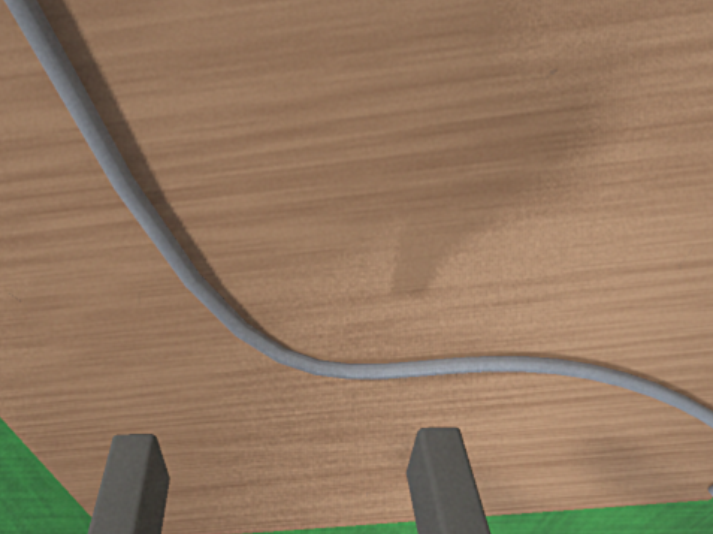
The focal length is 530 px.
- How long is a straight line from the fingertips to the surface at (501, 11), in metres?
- The surface at (501, 11) lies roughly 0.103 metres from the fingertips.
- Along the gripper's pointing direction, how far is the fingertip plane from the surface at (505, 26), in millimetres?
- The gripper's remaining advance to be level with the surface at (505, 26) is 49 millimetres.
